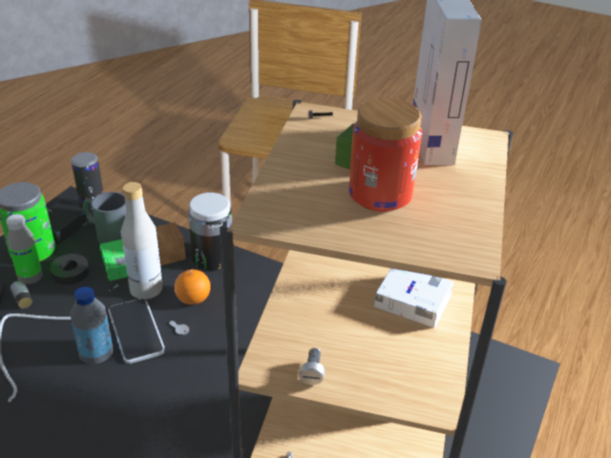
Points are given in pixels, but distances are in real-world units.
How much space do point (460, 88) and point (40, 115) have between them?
3272 millimetres

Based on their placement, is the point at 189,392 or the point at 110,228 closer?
the point at 189,392

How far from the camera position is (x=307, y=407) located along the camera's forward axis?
1.164 metres

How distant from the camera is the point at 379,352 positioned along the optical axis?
94.5 cm

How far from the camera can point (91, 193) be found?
1.513 m

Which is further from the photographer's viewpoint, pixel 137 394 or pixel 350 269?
pixel 137 394

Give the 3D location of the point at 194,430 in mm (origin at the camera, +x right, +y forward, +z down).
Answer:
(-172, 1135, 312)

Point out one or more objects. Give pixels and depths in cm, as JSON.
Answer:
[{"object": "phone", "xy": [136, 330], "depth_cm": 128.7}, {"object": "bottle", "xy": [91, 327], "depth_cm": 118.5}]

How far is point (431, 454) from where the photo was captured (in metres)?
1.102

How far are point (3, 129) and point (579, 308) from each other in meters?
2.737

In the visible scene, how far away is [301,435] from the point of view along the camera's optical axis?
1.122 m

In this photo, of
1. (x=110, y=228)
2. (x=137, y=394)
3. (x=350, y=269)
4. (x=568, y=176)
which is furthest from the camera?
(x=568, y=176)

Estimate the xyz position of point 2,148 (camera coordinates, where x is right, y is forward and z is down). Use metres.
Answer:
(-1.416, 3.435, -0.377)

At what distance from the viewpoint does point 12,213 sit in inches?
53.26

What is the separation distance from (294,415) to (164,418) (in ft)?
0.668

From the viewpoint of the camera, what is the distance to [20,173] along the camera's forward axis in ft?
10.751

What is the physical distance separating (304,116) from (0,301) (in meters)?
0.733

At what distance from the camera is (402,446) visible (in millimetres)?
1113
